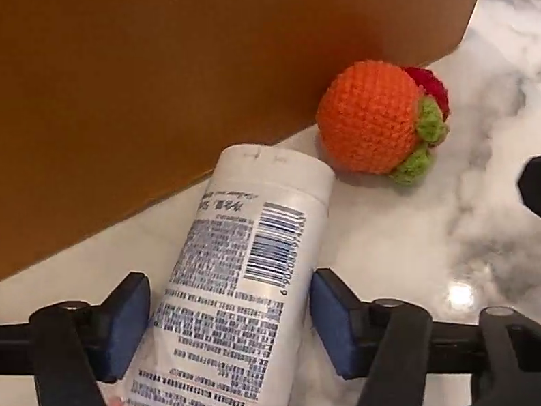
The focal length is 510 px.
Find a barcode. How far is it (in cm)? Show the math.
Location: (276, 244)
Edges: (254, 240), (297, 250)
Apparent size = sqrt((297 - 254)^2 + (250 - 240)^2) = 44 px
Actual size: about 1.2 cm
Distance = focal length * actual size / apparent size = 510 * 1.2 / 44 = 13.9 cm
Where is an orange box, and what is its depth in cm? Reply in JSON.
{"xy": [122, 88], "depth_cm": 13.5}
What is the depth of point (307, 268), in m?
0.136
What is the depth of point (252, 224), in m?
0.141
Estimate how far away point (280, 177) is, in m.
0.149
